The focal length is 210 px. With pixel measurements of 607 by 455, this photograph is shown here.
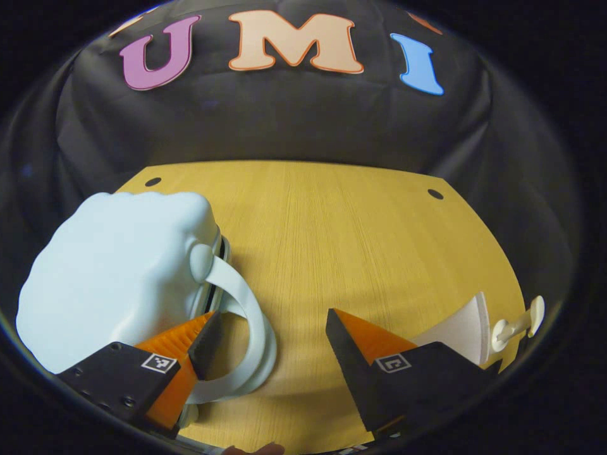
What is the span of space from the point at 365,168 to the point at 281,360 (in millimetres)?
592

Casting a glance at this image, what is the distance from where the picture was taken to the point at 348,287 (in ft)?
0.91

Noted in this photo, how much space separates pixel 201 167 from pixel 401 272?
61.0 centimetres

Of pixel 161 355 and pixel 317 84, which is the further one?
pixel 317 84

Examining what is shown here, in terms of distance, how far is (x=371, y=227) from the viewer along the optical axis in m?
0.38

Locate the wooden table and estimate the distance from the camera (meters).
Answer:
(339, 241), 0.348 meters

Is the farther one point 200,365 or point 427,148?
point 427,148

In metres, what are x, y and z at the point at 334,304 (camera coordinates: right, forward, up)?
(0.044, 0.254, -0.117)

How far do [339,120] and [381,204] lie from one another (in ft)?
0.94

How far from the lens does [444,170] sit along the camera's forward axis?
1.924ft

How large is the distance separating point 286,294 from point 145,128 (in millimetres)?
680

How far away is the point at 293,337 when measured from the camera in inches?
8.39

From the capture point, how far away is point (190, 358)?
0.239ft

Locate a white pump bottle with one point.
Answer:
(465, 329)

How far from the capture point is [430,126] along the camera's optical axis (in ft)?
1.58

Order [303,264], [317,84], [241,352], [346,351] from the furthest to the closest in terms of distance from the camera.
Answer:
[317,84], [303,264], [241,352], [346,351]

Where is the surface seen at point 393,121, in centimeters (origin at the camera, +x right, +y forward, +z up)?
(27.8, 47.8, 35.2)

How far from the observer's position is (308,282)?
0.920ft

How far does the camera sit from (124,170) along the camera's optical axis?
52.3 cm
